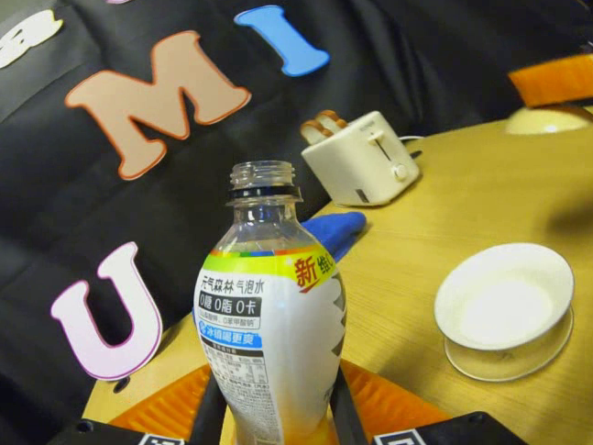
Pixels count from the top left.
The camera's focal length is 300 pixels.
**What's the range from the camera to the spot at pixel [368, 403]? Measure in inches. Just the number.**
3.4

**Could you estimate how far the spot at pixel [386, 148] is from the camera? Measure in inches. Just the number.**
18.5

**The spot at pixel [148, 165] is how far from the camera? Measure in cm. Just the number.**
58.5

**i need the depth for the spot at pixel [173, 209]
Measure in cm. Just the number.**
62.6

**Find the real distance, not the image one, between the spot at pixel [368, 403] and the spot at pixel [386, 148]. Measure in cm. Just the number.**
46.1

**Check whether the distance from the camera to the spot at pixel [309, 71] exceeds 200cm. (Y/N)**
N.

